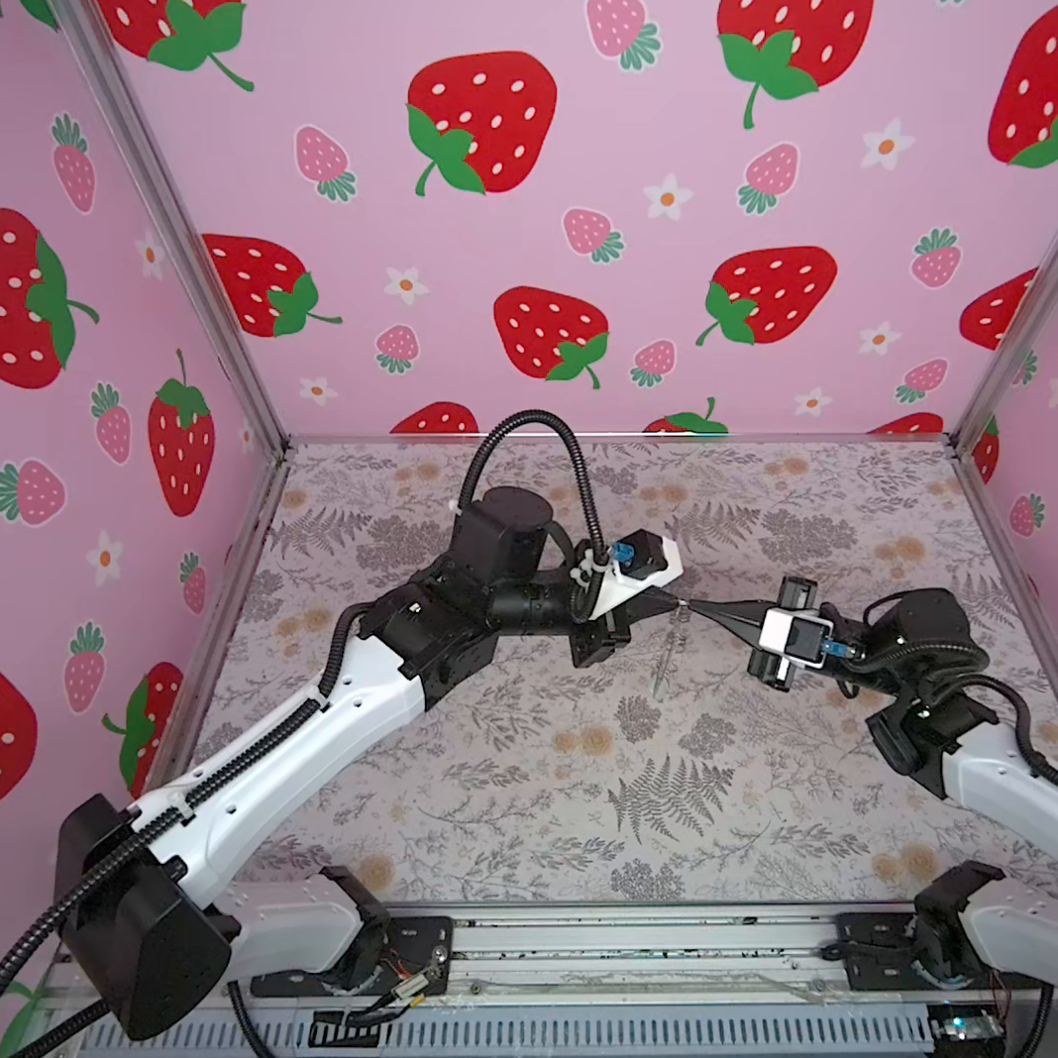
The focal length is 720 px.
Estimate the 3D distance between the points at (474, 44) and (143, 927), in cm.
87.1
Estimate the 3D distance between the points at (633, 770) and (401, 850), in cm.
28.5
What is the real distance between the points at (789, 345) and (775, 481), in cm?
21.9
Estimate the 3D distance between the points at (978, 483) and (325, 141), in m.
1.135
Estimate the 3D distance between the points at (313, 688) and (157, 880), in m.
0.133
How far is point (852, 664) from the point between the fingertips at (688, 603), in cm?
16.3
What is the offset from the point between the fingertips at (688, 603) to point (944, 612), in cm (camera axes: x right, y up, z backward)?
19.4, 0.5, 9.0
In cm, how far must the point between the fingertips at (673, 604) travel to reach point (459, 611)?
22.4
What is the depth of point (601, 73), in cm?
84.0
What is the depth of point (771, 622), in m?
0.574
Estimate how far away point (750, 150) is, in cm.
90.7
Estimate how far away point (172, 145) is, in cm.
89.2
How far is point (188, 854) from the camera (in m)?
0.407
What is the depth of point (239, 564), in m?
1.139
